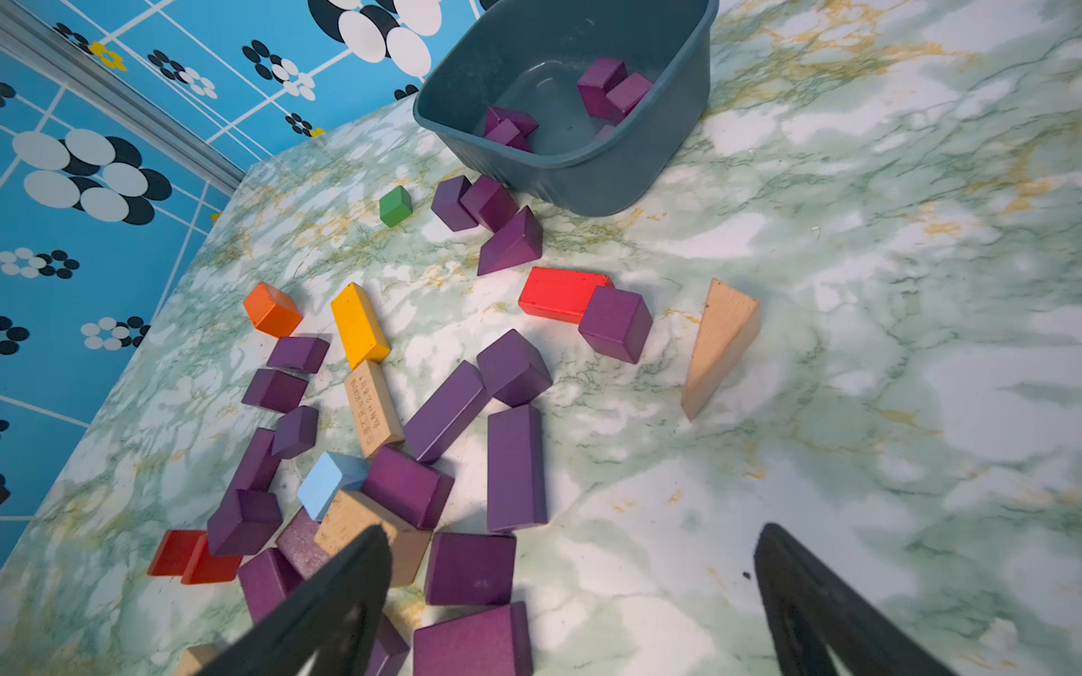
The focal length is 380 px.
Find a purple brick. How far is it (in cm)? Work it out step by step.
Location: (460, 397)
Edges: (429, 398), (464, 429)
Apparent size = sqrt((464 - 429)^2 + (429 - 398)^2) = 47 px
Real size ≈ 3.1 cm
Distance = focal length * real size / apparent size = 380 * 3.1 / 47 = 25.1 cm
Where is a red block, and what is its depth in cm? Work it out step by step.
Location: (558, 292)
Edges: (560, 320), (570, 271)
Apparent size = sqrt((570 - 560)^2 + (320 - 271)^2) = 50 px
Real size ≈ 3.2 cm
Distance = focal length * real size / apparent size = 380 * 3.2 / 50 = 24.3 cm
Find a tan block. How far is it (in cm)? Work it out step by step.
Location: (377, 421)
Edges: (352, 413), (391, 400)
Apparent size = sqrt((391 - 352)^2 + (413 - 400)^2) = 41 px
Real size ≈ 2.9 cm
Distance = focal length * real size / apparent size = 380 * 2.9 / 41 = 26.9 cm
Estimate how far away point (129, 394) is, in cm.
45.8
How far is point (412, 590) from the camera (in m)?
0.215
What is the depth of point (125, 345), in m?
0.548
